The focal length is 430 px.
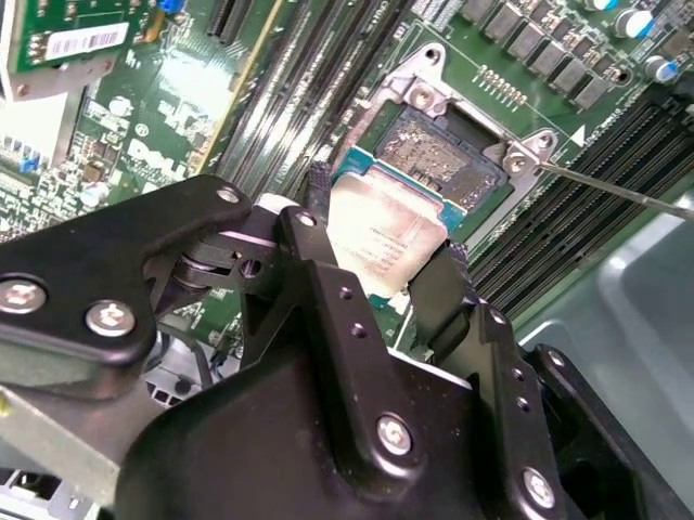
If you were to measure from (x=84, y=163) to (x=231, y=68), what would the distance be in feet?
0.271

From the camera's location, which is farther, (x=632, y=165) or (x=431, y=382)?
(x=632, y=165)

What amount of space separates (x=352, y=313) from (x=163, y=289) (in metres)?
0.043

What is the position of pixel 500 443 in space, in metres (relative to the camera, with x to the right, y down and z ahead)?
(0.026, 0.031, 0.072)

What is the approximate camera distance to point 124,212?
0.266ft

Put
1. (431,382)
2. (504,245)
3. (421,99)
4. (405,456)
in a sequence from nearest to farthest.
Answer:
(405,456) < (431,382) < (421,99) < (504,245)

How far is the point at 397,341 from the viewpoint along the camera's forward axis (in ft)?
0.766

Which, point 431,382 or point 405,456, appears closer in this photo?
point 405,456

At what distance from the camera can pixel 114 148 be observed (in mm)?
184

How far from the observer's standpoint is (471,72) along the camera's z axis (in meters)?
0.156

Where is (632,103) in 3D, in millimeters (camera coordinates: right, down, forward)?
(107, -57, 158)

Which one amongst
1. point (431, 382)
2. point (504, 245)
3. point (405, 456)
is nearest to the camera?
point (405, 456)

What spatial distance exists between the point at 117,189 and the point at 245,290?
0.406 feet

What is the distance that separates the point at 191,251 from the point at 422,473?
6.7 cm

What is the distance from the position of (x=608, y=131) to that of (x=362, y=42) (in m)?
0.100

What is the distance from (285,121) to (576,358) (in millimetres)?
158

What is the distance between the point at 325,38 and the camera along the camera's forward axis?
0.152 meters

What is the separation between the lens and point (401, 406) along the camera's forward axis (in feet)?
0.219

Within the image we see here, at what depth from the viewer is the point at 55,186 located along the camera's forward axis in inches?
7.72

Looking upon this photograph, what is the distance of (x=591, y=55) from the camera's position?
14.9cm

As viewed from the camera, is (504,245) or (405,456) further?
(504,245)

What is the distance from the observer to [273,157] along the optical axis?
178 millimetres

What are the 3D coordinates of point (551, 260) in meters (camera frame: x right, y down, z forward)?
(0.094, 0.001, 0.196)
